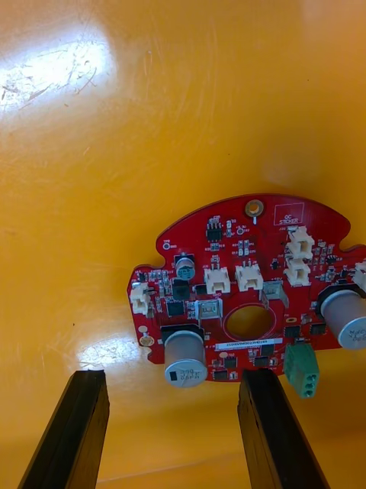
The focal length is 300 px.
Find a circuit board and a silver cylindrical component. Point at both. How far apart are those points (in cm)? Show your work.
Circuit board: at (284, 257), depth ≈ 10.6 cm
Silver cylindrical component: at (184, 357), depth ≈ 10.7 cm
Difference in the image plane ≈ 5.0 cm
Depth difference = 10.7 - 10.6 = 0.1 cm
Total distance = √(difference in the image plane² + depth difference²) = √(5.0² + 0.1²) = 5.0 cm
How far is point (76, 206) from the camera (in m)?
0.11
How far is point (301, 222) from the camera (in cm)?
10.0
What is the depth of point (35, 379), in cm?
13.8
